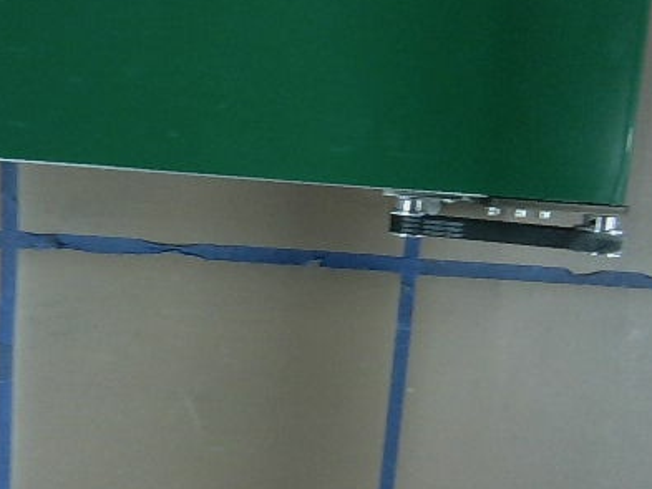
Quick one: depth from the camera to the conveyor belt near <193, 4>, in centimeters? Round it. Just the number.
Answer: 37
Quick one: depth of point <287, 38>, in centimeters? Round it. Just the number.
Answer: 38
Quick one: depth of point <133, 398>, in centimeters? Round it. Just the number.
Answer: 47
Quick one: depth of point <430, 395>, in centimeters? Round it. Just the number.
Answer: 50
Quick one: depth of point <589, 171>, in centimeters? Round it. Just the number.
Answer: 42
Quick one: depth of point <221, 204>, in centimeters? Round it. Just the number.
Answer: 46
